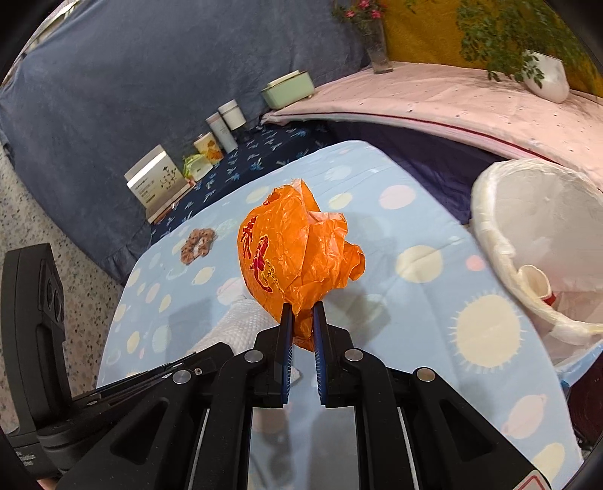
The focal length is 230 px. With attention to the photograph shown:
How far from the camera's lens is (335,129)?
74.7 centimetres

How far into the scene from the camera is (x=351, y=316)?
0.654ft

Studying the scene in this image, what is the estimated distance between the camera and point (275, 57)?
2.482 feet

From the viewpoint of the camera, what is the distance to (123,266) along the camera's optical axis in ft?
2.655

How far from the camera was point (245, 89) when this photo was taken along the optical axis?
0.809m

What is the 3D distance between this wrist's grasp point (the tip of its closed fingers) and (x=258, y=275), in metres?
0.037

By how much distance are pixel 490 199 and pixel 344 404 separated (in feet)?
0.844

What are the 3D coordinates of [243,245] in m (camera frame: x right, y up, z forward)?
(-0.039, 0.005, 0.150)

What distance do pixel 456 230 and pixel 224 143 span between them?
949 mm

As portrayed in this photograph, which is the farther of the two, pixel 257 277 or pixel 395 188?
pixel 395 188

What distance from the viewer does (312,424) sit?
0.148m

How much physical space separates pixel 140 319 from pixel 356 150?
517mm

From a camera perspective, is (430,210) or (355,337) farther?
(430,210)

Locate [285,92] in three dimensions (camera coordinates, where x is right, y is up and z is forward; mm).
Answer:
(-68, 620, 747)

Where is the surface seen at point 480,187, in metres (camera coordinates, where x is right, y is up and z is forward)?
(0.202, 0.075, 0.203)

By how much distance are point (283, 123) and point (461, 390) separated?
3.100 feet

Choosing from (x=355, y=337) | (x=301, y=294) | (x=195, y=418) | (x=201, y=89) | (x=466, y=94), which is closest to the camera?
(x=195, y=418)

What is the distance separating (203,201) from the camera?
64.5 cm

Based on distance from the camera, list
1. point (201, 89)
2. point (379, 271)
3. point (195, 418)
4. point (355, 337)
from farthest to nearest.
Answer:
point (201, 89) > point (379, 271) > point (355, 337) > point (195, 418)

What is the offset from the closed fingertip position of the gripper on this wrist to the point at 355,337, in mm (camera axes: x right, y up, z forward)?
(43, -34, 56)

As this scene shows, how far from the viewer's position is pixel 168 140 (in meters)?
0.776

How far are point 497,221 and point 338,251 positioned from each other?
0.641 feet

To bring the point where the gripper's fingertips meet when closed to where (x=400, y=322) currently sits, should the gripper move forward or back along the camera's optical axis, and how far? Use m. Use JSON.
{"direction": "forward", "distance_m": 0.047}

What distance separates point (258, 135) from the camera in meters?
0.933

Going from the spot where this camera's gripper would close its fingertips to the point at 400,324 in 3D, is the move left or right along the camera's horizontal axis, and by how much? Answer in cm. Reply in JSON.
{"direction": "right", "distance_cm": 7.9}

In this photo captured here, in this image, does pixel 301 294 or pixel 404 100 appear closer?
pixel 301 294

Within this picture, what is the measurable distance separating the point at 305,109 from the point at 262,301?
699 millimetres
